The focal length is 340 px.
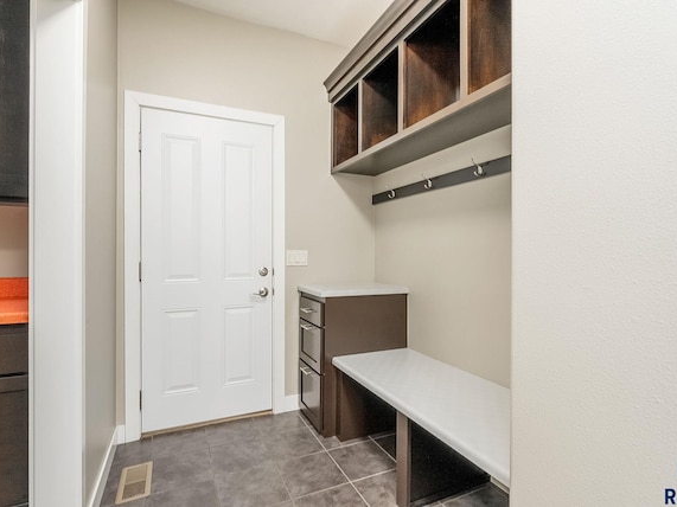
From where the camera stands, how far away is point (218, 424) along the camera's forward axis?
237cm

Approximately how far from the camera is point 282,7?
7.65ft

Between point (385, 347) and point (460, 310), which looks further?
point (385, 347)

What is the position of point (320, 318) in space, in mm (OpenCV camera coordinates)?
(-116, 418, 2226)

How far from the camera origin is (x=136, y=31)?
2202 mm

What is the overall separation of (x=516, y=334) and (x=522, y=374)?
0.35 feet

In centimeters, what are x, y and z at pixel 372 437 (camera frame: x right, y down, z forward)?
(22, 119, 223)

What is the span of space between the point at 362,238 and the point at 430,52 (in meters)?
1.42

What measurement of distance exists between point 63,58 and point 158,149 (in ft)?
3.11

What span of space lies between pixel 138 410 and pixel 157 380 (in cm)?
20

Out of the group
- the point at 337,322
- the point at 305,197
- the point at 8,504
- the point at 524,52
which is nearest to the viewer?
the point at 524,52

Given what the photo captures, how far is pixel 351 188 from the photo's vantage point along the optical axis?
2.82 meters

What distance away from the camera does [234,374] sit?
8.02 feet

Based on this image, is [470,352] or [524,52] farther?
[470,352]

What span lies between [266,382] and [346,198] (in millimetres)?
1545

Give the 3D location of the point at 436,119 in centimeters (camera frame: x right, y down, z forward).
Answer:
(46, -62, 160)

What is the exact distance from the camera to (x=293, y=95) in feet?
8.63

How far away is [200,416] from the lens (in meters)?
2.35

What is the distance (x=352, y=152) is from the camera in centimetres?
272

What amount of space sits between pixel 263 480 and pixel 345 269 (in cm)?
152

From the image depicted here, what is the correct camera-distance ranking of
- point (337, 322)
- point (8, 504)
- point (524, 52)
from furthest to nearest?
point (337, 322) > point (8, 504) > point (524, 52)

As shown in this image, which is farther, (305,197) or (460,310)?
(305,197)

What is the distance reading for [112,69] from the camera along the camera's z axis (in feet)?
6.58
